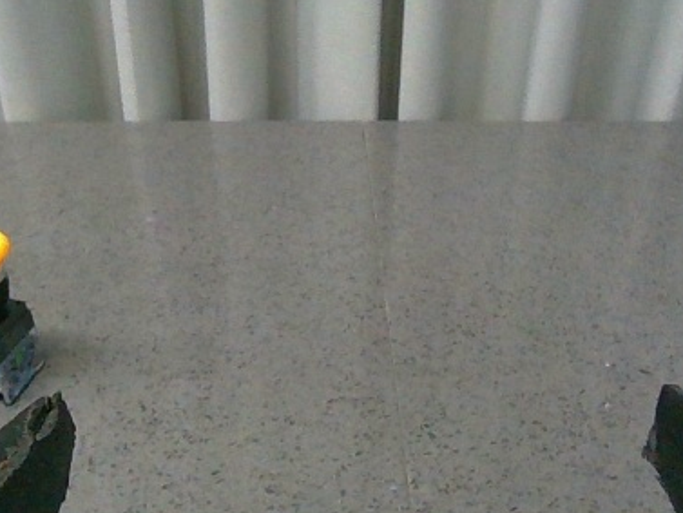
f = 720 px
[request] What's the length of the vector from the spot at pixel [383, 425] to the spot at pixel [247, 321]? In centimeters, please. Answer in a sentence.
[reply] The straight-line distance between the spot at pixel [383, 425] and the spot at pixel [247, 321] is 10.3 cm.
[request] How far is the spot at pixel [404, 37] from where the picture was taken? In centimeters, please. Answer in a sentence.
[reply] The spot at pixel [404, 37] has a depth from the camera of 65.5 cm.
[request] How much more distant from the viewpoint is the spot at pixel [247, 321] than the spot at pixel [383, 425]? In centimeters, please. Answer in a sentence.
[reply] Relative to the camera, the spot at pixel [247, 321] is deeper than the spot at pixel [383, 425] by 6.4 cm.
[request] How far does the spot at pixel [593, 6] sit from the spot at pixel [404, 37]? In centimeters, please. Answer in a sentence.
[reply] The spot at pixel [404, 37] and the spot at pixel [593, 6] sit about 16.9 cm from each other.
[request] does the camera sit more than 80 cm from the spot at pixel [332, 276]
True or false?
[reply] False.
